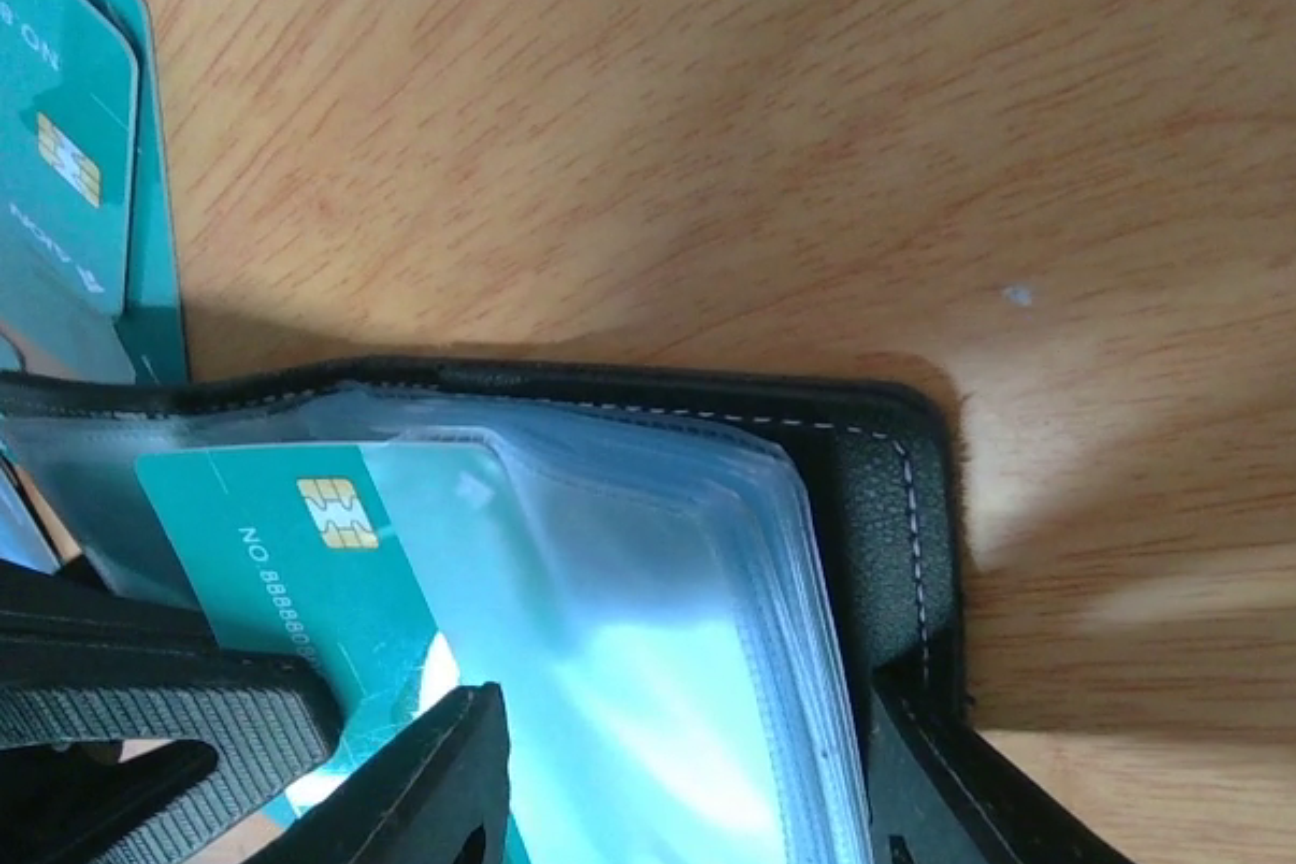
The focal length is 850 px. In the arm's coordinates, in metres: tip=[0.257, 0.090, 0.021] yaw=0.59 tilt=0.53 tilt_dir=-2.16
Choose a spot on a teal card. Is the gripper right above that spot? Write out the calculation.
Teal card: at (69, 91)
Spot straight below the gripper: (696, 714)
Error right in the picture ~ -0.090 m
Error up in the picture ~ 0.056 m
Picture right, in the arm's axes = (cos(yaw), sin(yaw)) = (cos(0.59), sin(0.59)) = (0.831, 0.556)
Picture up, in the arm's axes = (-sin(yaw), cos(yaw)) = (-0.556, 0.831)
Move = error right * picture right + error up * picture up = -0.090 * (0.831, 0.556) + 0.056 * (-0.556, 0.831) = (-0.106, -0.004) m
Goal = tip + move = (0.257, 0.090) + (-0.106, -0.004) = (0.151, 0.086) m
Length of the move = sqrt((-0.106)**2 + (-0.004)**2) = 0.106 m
Lined up (within 0.02 m)? 0.106 >= 0.02, so no
